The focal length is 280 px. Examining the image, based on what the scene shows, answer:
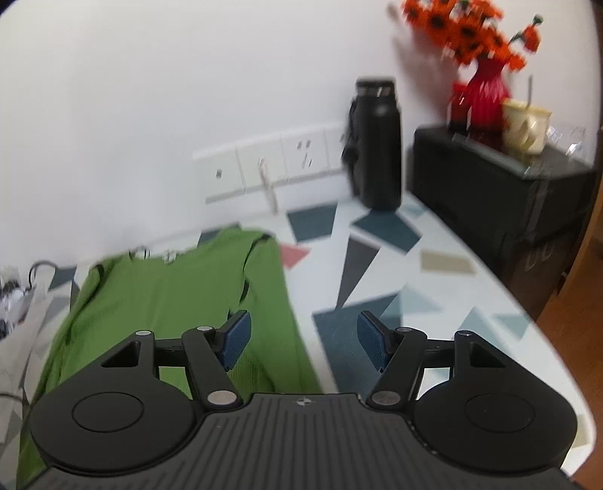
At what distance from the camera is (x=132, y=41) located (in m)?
0.323

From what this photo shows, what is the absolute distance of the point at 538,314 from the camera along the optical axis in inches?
20.81

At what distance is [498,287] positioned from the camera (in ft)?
1.047

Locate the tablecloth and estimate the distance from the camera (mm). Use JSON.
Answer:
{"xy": [377, 271], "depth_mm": 387}

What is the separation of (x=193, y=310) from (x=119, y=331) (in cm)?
13.1

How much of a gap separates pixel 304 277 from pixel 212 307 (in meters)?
0.136

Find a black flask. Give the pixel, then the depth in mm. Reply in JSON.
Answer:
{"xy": [377, 143], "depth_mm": 436}

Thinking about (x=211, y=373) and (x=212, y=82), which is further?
(x=212, y=82)

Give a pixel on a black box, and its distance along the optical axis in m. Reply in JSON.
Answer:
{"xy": [501, 189], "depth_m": 0.312}

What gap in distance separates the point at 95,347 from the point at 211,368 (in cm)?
39.1

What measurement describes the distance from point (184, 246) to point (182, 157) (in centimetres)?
17.4

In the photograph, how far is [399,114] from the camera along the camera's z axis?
41.0 centimetres

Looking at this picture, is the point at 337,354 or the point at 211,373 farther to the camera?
the point at 337,354

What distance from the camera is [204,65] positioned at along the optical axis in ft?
1.271

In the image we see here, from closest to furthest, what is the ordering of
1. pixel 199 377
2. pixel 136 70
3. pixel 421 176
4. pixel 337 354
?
pixel 199 377
pixel 337 354
pixel 136 70
pixel 421 176

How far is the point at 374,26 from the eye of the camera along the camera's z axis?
0.390m

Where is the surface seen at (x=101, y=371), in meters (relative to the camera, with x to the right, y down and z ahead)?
(-0.055, 0.032, 0.056)

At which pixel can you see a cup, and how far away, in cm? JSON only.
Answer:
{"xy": [526, 126], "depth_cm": 30.2}

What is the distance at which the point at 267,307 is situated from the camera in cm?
34.3

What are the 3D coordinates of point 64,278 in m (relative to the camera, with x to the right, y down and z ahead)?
(-0.581, 0.064, 0.495)

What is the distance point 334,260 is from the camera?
16.60 inches

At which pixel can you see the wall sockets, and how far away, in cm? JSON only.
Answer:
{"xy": [271, 162], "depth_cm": 50.9}
